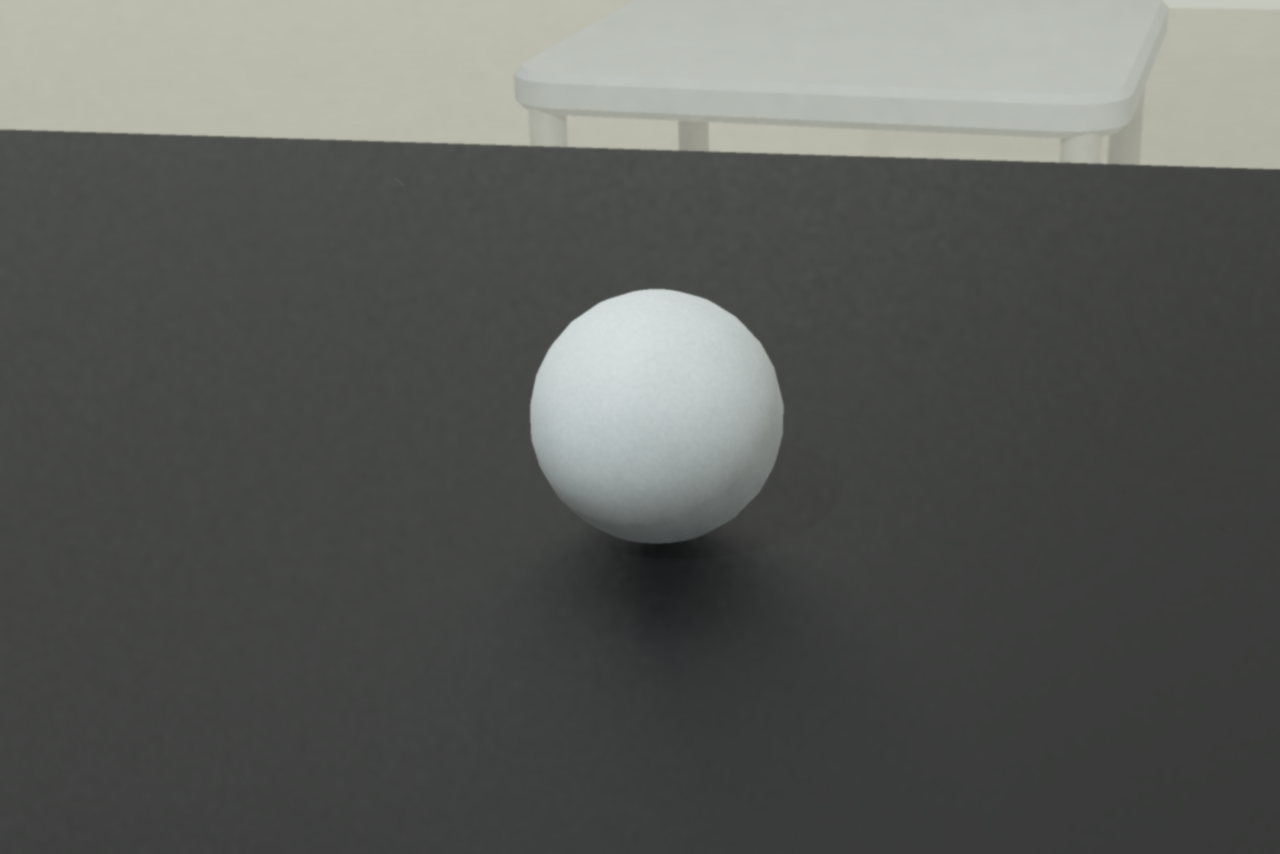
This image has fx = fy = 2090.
camera to the spot at pixel x=677, y=278 distance pls
Give it in metres. Reply in plain English. Answer: About 0.502 metres from the camera.
camera to the ball at pixel x=656, y=416 distance pls
Give it in metres. Reply in plain English. Answer: About 0.332 metres from the camera.
camera to the spot at pixel x=706, y=319 distance pls
Give it in metres. Reply in plain English. Answer: About 0.342 metres from the camera.
camera to the spot at pixel x=691, y=482 distance pls
Give it in metres. Reply in plain English. Answer: About 0.336 metres from the camera.
camera to the spot at pixel x=794, y=445 distance pls
Give it in metres. Reply in plain English. Answer: About 0.398 metres from the camera.
